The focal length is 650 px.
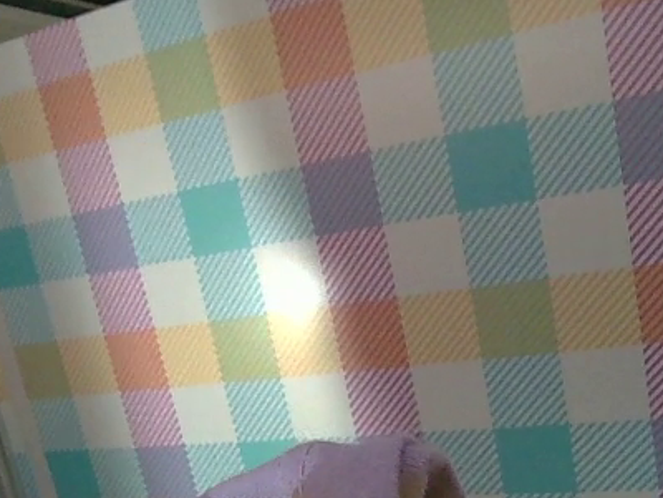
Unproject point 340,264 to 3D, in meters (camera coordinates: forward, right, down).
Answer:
(0.795, 0.011, 0.020)

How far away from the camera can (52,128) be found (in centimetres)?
89.4

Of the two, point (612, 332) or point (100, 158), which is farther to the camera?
point (100, 158)

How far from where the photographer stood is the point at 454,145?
72.7 centimetres

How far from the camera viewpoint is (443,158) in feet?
2.409

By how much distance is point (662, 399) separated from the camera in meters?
0.700

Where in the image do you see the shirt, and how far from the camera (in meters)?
(372, 488), 0.081 meters

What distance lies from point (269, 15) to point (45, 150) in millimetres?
372

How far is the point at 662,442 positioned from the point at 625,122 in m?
0.354

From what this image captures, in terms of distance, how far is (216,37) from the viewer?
2.612 ft

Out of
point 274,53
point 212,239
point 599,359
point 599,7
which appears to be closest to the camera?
point 599,7

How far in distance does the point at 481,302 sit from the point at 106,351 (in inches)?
21.09

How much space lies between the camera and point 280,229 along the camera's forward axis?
81.2 cm

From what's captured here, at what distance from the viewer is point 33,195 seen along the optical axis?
0.924 meters

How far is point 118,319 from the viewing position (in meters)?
0.915

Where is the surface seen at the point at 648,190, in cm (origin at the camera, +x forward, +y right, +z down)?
(67.2, 32.8, -6.0)

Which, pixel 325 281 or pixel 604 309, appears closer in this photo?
pixel 604 309

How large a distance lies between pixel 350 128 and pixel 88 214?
1.287 ft
